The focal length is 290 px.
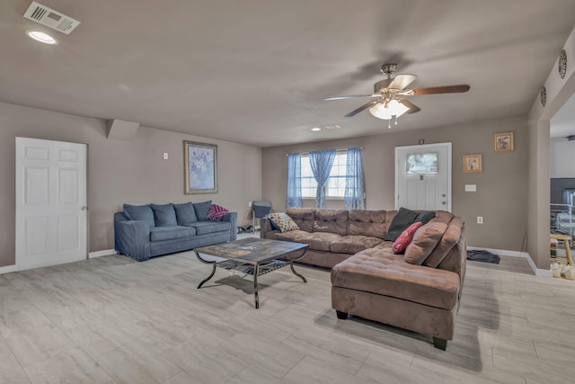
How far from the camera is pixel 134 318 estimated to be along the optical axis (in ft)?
8.50

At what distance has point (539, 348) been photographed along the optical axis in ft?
6.97

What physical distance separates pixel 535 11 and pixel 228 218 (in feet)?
17.6

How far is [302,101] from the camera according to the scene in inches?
155

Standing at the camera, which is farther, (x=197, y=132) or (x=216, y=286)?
(x=197, y=132)

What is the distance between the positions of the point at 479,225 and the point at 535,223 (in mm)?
1195

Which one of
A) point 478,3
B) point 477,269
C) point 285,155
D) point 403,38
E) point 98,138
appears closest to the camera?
point 478,3

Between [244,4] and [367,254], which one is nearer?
[244,4]

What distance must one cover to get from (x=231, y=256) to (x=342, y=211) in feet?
7.45

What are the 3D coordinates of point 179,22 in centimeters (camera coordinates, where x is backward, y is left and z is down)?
(-209, 79, -124)

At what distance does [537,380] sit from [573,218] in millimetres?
6439

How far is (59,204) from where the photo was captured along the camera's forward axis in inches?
176

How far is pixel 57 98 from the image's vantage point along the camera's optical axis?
3.79m

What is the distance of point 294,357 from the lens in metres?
2.00

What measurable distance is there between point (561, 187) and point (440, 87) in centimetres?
680

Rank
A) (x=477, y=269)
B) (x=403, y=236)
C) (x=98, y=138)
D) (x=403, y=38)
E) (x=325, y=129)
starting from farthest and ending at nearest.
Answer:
(x=325, y=129) → (x=98, y=138) → (x=477, y=269) → (x=403, y=236) → (x=403, y=38)

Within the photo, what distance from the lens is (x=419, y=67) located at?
9.35 feet

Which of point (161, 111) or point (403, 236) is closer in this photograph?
point (403, 236)

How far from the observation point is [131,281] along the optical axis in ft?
11.8

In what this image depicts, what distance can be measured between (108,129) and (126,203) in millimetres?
1361

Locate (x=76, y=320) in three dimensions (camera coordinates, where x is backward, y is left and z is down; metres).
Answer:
(-2.55, 1.88, 1.15)

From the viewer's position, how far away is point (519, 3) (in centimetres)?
186

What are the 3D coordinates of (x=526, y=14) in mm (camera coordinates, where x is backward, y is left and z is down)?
(-1994, -1675, -1238)
